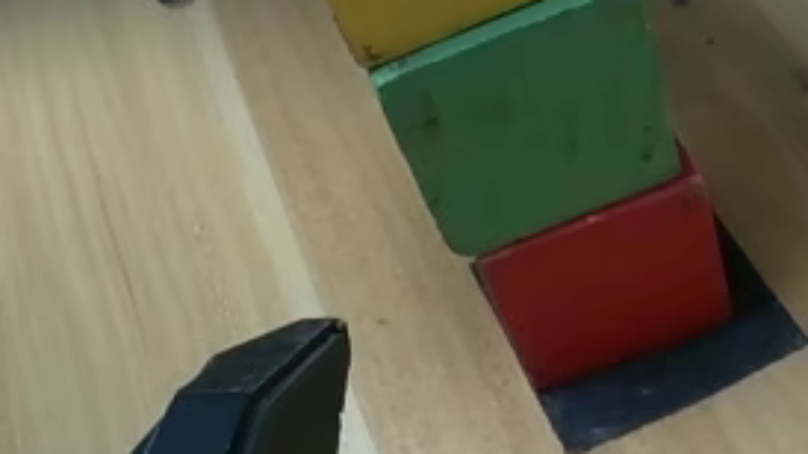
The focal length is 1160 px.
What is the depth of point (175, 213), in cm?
27.0
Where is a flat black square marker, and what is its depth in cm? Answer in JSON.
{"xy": [685, 381], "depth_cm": 21.3}
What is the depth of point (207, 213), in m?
0.268
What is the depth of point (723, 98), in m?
0.255
